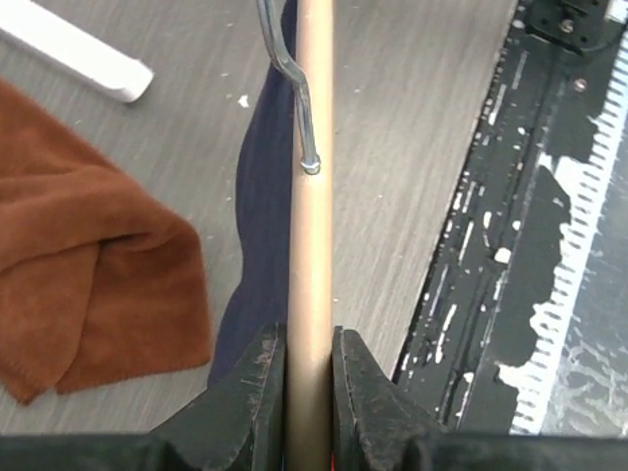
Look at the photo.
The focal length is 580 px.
Between the spot at pixel (71, 415) and the spot at pixel (490, 210), the more distant from the lens is the spot at pixel (490, 210).
The spot at pixel (32, 308) lies at a distance from the spot at pixel (71, 415) of about 0.086 meters.
From the lens, the spot at pixel (32, 308) is about 0.392 meters away.
Of the spot at pixel (82, 217) and the spot at pixel (179, 65), the one farther from the camera is the spot at pixel (179, 65).
The direct distance between the spot at pixel (490, 210) and the spot at pixel (179, 65) works out to 0.286 meters.
From the viewpoint of this photo, the spot at pixel (381, 51) is 0.514 meters away.
The spot at pixel (374, 121) is at a depth of 0.500 meters.
